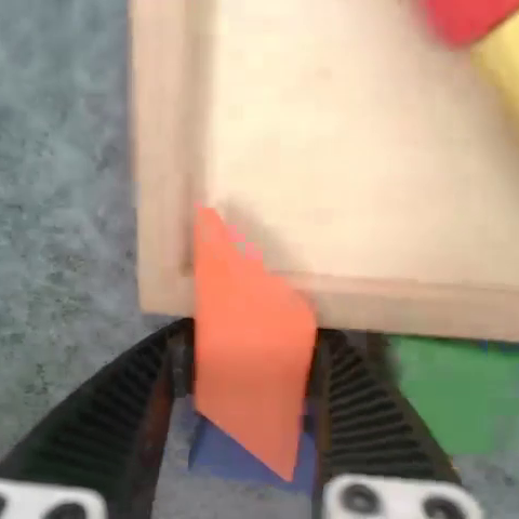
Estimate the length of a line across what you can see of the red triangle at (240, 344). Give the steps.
True size ~ 2.8 cm
Edge pixels: (196, 344), (314, 344)
Apparent size = 314 - 196 = 118 px
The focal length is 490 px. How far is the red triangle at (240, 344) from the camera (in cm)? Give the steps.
Depth = focal length * true size / apparent size = 490 * 2.8 / 118 = 11.6 cm
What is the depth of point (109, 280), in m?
0.121
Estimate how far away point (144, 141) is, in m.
0.104
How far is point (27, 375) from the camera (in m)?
0.134
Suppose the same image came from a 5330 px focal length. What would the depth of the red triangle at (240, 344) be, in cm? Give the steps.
Depth = focal length * true size / apparent size = 5330 * 2.8 / 118 = 126.5 cm
